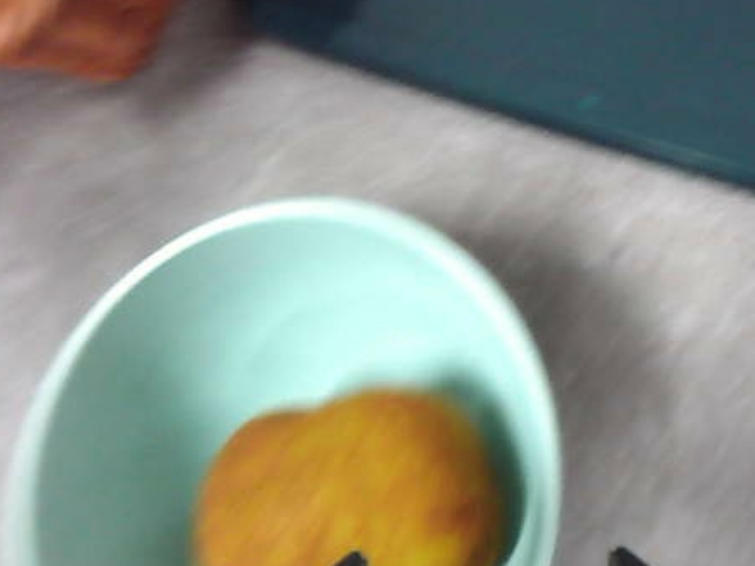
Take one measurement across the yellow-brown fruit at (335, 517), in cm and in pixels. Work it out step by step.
Physical span ≈ 7.3 cm
Edges: (192, 555), (496, 476)
Apparent span = √((496 - 192)² + (555 - 476)²) = 314 px
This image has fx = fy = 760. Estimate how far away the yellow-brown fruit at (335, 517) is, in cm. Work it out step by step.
Distance = focal length · physical span / apparent span = 760 · 7.3 / 314 = 17.7 cm
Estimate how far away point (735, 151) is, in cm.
19.5
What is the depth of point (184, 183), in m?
0.242
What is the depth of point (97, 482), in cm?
18.3
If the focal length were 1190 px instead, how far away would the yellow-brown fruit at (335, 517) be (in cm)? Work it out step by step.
Distance = focal length · physical span / apparent span = 1190 · 7.3 / 314 = 27.7 cm
